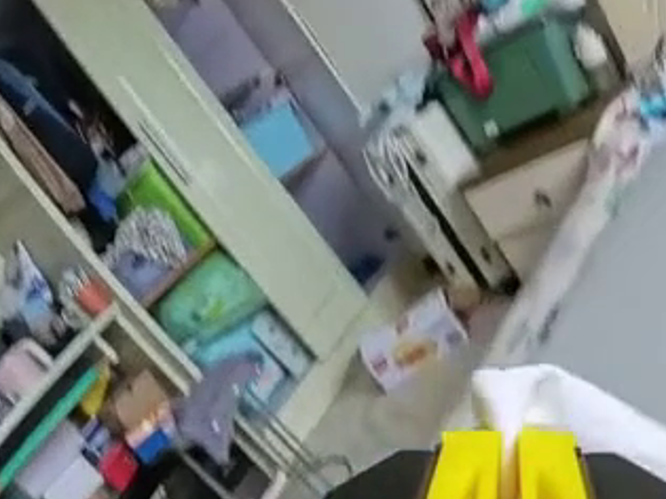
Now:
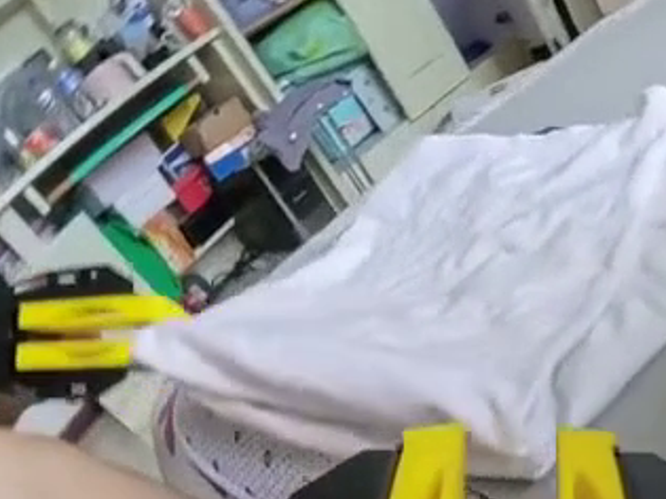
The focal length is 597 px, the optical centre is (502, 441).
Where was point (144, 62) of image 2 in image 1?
[51, 348]
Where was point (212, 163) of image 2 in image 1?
[135, 443]
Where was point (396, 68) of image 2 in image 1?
[297, 310]
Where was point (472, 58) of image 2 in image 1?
[366, 279]
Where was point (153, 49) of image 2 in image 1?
[57, 330]
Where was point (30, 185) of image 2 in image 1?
out of view
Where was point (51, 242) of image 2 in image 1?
out of view
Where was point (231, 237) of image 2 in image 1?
out of view
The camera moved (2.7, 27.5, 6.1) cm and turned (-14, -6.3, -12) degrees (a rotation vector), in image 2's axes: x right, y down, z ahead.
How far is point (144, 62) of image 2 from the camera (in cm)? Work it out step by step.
In image 1: (51, 348)
Lens distortion: too large to triangulate
Estimated depth: about 157.2 cm
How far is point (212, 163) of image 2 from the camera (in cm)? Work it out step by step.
In image 1: (135, 443)
Lens distortion: too large to triangulate
Estimated depth: about 179.4 cm
